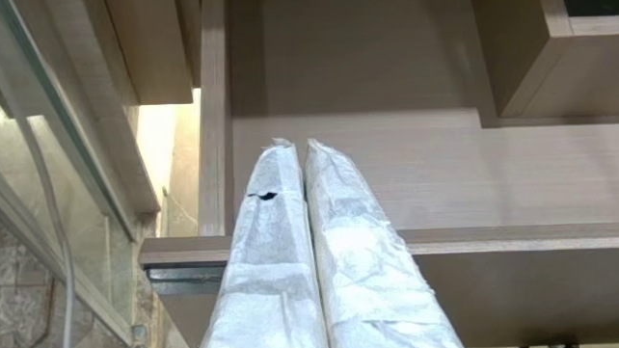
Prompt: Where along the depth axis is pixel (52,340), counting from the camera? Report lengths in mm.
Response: The camera is 674 mm from pixel (52,340).

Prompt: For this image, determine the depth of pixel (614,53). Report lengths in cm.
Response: 53.2 cm.

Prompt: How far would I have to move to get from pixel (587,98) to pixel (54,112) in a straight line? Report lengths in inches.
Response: It's about 18.3 in.

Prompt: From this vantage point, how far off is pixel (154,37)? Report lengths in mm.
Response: 548 mm or so.

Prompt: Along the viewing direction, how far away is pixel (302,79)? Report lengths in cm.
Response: It's 60.3 cm away.

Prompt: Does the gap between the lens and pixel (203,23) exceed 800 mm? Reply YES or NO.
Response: NO

